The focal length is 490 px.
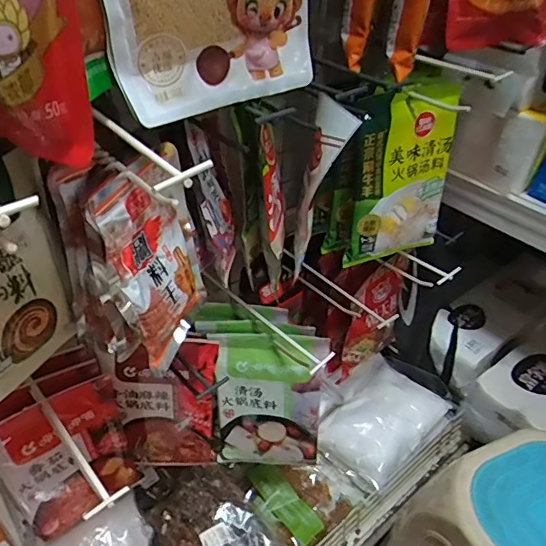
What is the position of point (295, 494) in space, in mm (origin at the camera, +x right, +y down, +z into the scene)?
(36, 354, 781)

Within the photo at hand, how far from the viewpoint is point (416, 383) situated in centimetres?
91.2

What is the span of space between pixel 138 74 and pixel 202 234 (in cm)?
18.7

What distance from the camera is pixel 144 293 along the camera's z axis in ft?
1.319

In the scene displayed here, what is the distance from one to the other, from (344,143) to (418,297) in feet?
1.515

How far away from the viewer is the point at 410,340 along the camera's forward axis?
94.7cm

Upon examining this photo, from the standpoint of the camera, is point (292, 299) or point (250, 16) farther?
point (292, 299)

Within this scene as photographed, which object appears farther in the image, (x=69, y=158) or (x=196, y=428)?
(x=196, y=428)

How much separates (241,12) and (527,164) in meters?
0.546

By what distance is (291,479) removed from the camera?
2.654ft

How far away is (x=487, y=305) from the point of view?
1046mm

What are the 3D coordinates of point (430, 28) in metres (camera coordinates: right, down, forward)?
(0.179, -0.279, 0.558)

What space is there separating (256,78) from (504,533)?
24.13 inches

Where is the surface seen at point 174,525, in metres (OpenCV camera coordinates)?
(-0.146, 0.375, 0.725)

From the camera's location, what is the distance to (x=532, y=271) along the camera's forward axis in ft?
3.785

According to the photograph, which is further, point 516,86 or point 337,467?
point 337,467

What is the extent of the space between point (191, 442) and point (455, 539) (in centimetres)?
37.2

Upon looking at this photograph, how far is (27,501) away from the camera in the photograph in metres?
0.586

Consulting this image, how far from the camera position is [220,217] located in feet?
1.682

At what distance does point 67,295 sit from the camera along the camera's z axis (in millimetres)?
431

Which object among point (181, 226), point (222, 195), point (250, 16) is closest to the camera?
point (250, 16)

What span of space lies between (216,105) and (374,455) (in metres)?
0.673

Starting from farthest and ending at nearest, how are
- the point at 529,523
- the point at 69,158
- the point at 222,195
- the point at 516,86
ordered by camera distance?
the point at 516,86 > the point at 529,523 > the point at 222,195 > the point at 69,158
